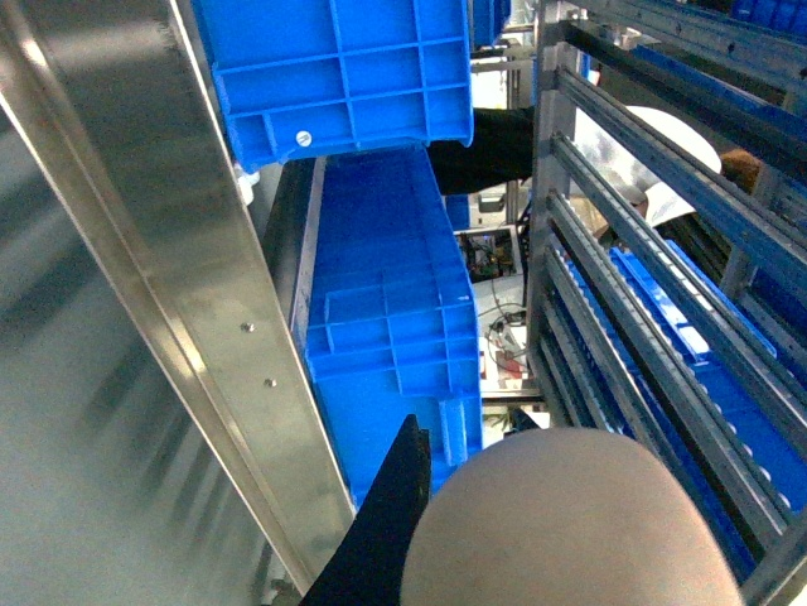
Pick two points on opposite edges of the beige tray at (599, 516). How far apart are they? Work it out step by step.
Actual size ≈ 4.0 cm
Endpoints: (423, 516), (701, 516)
Apparent size = 701 - 423 = 278 px
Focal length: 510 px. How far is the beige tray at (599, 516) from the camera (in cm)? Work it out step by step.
Distance from the camera = focal length · actual size / apparent size = 510 · 4.0 / 278 = 7.3 cm
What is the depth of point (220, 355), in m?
0.357
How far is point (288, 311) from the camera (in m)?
0.374
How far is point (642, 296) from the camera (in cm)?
130.6
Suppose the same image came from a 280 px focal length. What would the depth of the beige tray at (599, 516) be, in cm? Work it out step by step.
Distance from the camera = focal length · actual size / apparent size = 280 · 4.0 / 278 = 4.0 cm
